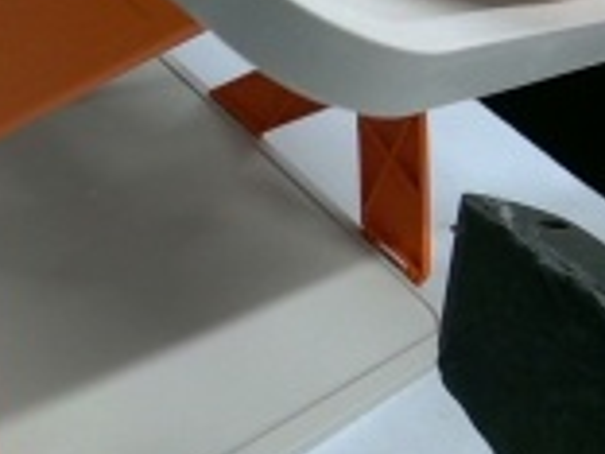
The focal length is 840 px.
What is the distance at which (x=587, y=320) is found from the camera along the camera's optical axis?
8.7 centimetres

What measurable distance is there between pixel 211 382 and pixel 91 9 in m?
0.17

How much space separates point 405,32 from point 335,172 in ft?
1.09

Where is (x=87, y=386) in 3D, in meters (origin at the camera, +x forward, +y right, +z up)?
(0.265, -0.069, -0.051)

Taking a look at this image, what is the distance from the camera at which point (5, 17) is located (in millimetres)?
165

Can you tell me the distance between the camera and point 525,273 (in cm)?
9.4

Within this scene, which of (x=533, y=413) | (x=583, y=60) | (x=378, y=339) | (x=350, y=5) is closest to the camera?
(x=533, y=413)

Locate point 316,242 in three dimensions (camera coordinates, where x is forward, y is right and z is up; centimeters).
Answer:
(38.7, 0.4, -0.7)

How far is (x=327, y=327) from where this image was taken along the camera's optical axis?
346 mm

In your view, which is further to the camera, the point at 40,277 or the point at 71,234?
the point at 71,234

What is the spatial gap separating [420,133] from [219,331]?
0.13 meters

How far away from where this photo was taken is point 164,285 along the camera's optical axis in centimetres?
31.9

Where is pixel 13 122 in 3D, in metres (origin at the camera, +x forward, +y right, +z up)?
(0.171, -0.061, 0.022)

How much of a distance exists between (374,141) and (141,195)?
0.359 ft

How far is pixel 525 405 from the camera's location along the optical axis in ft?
0.31

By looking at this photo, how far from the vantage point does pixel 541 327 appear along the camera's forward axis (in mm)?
93

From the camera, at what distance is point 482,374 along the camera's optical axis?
10.2 centimetres

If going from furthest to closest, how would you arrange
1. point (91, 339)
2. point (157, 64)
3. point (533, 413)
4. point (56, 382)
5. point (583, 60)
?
point (157, 64), point (91, 339), point (56, 382), point (583, 60), point (533, 413)

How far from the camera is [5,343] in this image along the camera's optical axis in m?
0.26

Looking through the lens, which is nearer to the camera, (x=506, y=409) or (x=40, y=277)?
(x=506, y=409)

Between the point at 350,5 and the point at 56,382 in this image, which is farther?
the point at 56,382

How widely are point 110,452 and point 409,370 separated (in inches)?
5.46
